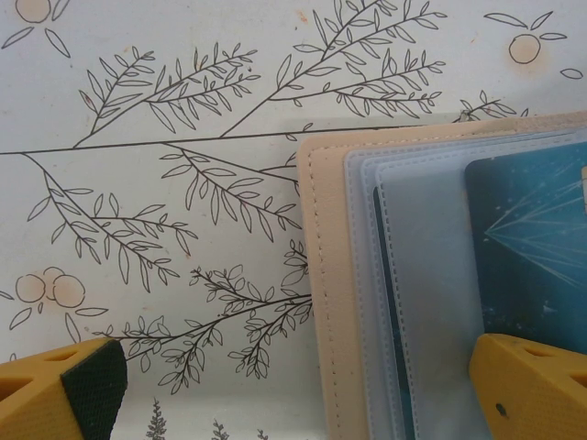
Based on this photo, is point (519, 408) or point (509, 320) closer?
point (519, 408)

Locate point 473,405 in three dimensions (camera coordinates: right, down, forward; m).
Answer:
(0.051, 0.051, 0.099)

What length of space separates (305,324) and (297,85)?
2.58 inches

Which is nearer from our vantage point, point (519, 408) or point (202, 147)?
point (519, 408)

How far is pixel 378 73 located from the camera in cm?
9.7

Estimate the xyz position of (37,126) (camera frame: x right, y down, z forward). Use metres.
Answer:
(-0.069, -0.026, 0.097)

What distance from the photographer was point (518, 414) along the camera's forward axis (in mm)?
75

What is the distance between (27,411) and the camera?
63 mm

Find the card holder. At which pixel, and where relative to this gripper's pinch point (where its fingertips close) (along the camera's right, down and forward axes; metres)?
[326,276], offset (0.008, -0.019, 0.005)

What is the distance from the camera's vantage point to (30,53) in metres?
0.097

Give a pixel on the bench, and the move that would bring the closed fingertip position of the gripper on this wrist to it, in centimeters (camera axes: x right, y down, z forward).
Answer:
[138,92], offset (-4.3, -7.0, 0.4)

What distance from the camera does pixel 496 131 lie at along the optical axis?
0.097 metres

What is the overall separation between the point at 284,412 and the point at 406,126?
0.087 meters

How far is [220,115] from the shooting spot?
0.098m

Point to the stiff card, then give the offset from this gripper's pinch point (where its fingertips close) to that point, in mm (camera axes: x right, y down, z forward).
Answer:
[532, 230], offset (62, -32, 1)

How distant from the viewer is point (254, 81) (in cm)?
9.7

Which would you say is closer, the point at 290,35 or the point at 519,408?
the point at 519,408

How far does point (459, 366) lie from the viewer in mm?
99

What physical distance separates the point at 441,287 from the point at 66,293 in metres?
0.105

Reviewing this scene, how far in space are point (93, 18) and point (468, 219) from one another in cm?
11.6
